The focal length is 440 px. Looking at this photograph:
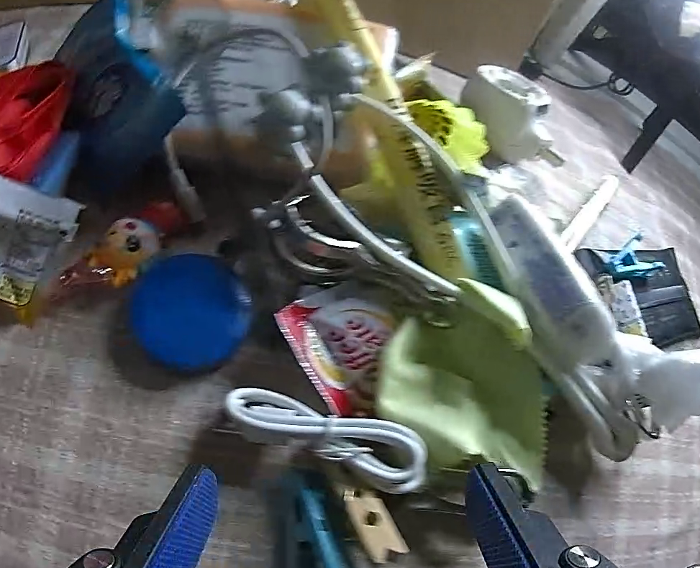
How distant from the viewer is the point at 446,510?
173 mm

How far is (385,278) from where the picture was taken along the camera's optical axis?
0.196 meters

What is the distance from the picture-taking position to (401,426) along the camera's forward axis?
0.164m

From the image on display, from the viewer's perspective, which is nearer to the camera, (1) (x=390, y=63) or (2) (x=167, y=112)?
(2) (x=167, y=112)

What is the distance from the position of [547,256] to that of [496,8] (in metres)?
0.221

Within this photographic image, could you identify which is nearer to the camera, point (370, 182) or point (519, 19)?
point (370, 182)

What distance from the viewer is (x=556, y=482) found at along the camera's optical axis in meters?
0.188

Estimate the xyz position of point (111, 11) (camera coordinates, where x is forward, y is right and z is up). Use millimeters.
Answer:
(182, -126, 155)

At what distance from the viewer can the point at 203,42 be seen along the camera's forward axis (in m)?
0.184

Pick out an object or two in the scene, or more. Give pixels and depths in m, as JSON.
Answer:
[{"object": "red snack packet", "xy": [342, 354], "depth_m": 0.189}]

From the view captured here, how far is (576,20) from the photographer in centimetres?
34.6

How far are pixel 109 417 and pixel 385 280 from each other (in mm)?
136

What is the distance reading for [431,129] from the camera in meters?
0.217

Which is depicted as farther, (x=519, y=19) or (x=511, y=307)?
(x=519, y=19)

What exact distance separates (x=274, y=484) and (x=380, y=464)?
0.046 m

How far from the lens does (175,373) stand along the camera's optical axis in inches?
7.03

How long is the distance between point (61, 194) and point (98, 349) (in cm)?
8.1

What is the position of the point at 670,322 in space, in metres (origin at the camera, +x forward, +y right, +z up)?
(0.273, 0.245, -0.019)
